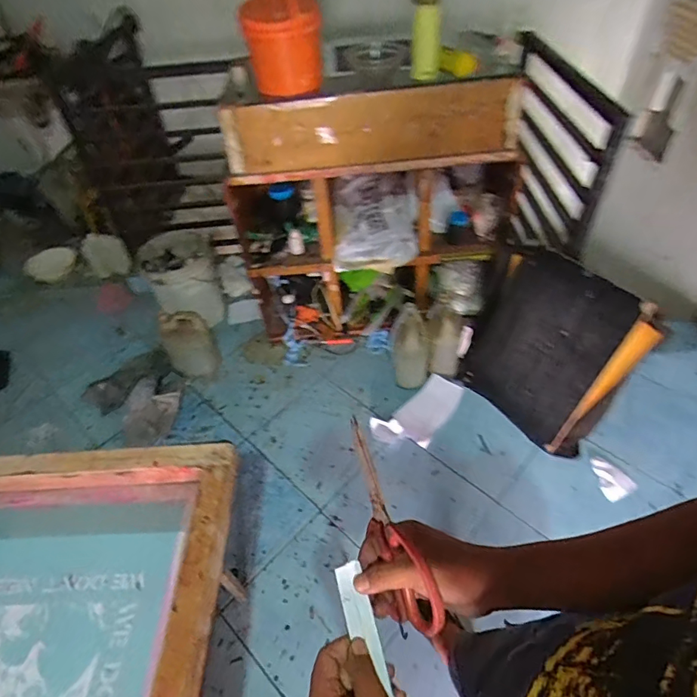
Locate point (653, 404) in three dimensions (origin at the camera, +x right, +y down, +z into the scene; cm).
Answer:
(104.4, 19.1, 155.2)

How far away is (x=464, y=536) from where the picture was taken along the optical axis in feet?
4.499

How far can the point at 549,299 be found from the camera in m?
1.334

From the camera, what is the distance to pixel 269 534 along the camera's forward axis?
55.45 inches

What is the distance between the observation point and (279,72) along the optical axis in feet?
4.250

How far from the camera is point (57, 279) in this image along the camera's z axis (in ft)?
7.375

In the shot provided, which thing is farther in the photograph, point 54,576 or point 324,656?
point 54,576

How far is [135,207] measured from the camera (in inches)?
85.55

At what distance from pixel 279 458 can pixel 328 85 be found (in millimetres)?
1231

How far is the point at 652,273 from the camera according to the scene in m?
1.835

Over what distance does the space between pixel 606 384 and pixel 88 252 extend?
2246 millimetres

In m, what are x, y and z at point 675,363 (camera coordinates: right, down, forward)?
(1.160, 0.052, 1.606)

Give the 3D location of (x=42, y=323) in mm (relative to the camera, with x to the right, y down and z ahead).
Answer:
(-1475, -122, 2184)

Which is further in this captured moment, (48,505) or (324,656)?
(48,505)

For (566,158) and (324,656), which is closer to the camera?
(324,656)

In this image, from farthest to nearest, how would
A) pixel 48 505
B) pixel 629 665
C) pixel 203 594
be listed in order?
pixel 48 505, pixel 203 594, pixel 629 665

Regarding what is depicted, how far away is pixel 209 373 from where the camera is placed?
1.801m

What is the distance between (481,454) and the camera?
5.006 ft

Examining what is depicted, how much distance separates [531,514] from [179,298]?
1.558 meters

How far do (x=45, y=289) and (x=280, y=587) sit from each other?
1.914m

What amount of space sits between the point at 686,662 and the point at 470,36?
5.925 feet

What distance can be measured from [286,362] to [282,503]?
0.612 meters

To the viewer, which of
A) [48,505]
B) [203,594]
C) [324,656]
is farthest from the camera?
[48,505]
